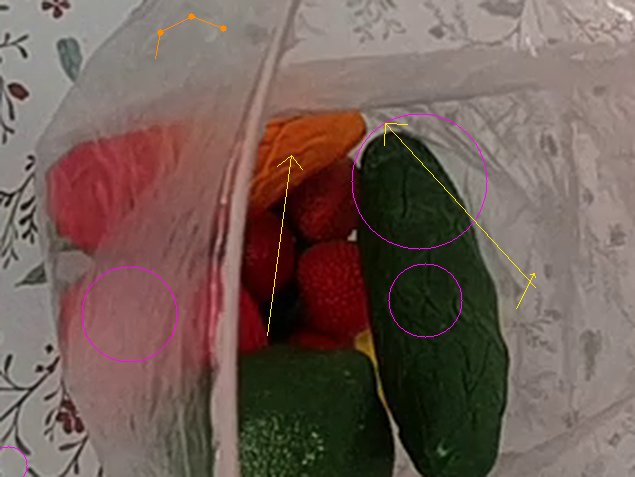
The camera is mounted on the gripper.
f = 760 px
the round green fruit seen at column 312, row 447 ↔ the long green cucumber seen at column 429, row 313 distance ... 0.046 m
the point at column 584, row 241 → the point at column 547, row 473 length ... 0.143 m
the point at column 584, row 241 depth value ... 0.456 m
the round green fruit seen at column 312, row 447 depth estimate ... 0.179 m
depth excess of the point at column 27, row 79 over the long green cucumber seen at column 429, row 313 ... 0.162 m
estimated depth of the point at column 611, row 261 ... 0.461 m
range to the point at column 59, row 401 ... 0.332 m
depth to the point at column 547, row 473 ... 0.417 m
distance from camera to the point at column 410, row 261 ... 0.206 m
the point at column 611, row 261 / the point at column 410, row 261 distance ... 0.303 m
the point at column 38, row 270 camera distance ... 0.341 m
